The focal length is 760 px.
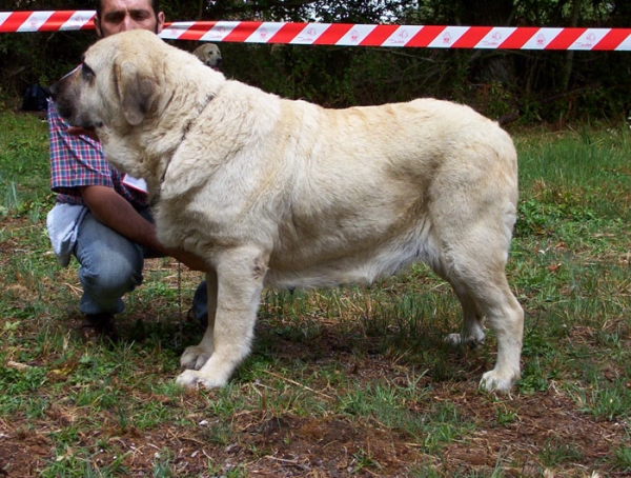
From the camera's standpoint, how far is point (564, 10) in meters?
11.9

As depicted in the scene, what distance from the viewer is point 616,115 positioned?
11.1m

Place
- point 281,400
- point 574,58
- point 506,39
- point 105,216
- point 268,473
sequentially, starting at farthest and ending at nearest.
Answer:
1. point 574,58
2. point 506,39
3. point 105,216
4. point 281,400
5. point 268,473

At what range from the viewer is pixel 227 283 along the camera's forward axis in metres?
3.46

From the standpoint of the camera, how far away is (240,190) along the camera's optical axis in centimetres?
339

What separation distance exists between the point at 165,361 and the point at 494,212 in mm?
1766

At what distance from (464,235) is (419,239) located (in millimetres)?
237

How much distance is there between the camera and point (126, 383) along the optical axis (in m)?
3.48

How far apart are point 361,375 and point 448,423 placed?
687 millimetres

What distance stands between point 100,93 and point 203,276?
2043mm

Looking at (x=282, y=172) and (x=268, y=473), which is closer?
(x=268, y=473)

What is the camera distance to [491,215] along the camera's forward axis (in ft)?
11.5

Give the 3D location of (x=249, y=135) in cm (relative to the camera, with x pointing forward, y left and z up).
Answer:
(345, 30, 47)

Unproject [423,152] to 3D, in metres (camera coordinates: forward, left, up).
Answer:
(3.52, -0.50, 0.40)

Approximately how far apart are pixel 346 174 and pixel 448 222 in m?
0.52

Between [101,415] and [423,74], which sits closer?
[101,415]

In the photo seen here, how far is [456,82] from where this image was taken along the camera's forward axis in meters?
11.4

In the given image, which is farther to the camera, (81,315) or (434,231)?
(81,315)

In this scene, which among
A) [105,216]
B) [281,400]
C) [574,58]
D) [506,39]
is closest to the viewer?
[281,400]

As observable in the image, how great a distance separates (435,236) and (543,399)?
884mm

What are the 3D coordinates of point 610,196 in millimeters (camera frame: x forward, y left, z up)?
(6777, -2618, 378)

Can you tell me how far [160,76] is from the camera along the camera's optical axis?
3.40 m

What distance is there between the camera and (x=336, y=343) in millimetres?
4188
